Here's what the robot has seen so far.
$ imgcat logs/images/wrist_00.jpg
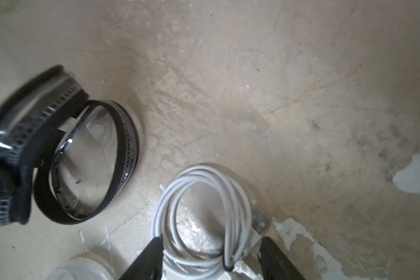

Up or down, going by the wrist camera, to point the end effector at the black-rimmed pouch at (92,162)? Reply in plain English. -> As shown by the wrist cam, the gripper reaches the black-rimmed pouch at (92,162) in aim by moving up.
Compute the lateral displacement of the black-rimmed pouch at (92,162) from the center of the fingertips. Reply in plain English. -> The lateral offset of the black-rimmed pouch at (92,162) from the gripper fingertips is 11 centimetres left.
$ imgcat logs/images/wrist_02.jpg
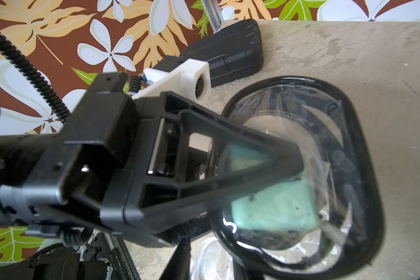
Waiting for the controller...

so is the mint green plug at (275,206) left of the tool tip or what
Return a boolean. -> false
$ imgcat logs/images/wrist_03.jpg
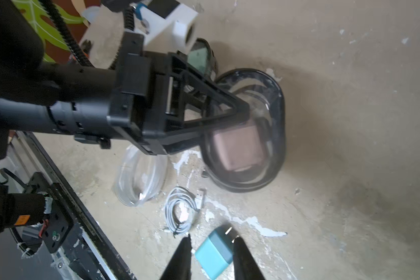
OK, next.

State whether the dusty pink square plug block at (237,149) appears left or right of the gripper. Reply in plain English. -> Horizontally, the dusty pink square plug block at (237,149) is offset from the gripper to the right.
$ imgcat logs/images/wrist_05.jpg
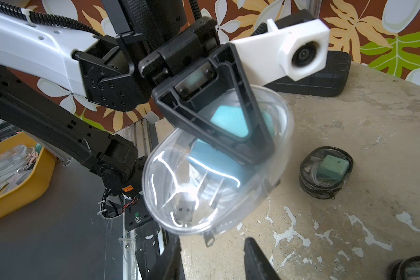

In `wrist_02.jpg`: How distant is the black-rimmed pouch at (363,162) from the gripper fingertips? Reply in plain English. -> The Euclidean distance from the gripper fingertips to the black-rimmed pouch at (363,162) is 8 centimetres.
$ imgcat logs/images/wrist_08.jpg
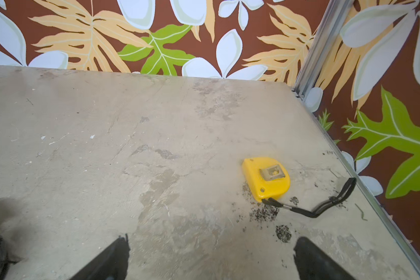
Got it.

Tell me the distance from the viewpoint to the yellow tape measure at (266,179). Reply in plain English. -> The image puts the yellow tape measure at (266,179) at a depth of 22 centimetres.
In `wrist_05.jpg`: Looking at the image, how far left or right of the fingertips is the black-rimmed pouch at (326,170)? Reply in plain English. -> The TCP must translate sideways to align with the black-rimmed pouch at (326,170), by 23 centimetres right.
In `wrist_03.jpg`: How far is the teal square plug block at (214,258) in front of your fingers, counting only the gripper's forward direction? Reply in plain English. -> The along-axis distance from the fingertips to the teal square plug block at (214,258) works out to 7 centimetres.
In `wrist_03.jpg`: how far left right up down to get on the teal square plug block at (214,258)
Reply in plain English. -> To center the teal square plug block at (214,258) on the tool axis, the gripper moves 0 centimetres right and 12 centimetres down.
